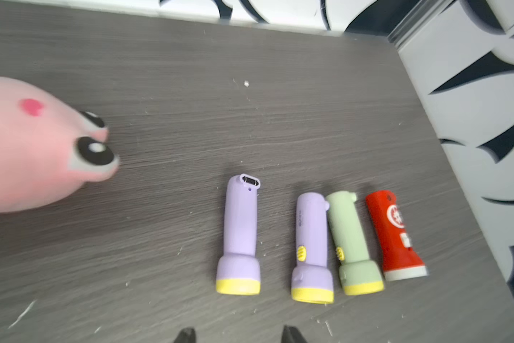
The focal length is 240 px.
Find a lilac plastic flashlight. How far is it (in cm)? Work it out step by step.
Location: (239, 266)
Opposite edges: (238, 175), (238, 294)
Apparent size = 294 - 175 = 119 px
Real size ≈ 11.5 cm
Distance = focal length · real size / apparent size = 240 · 11.5 / 119 = 23.2 cm
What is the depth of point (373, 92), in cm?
46.6
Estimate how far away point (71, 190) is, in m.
0.21
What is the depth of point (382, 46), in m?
0.53
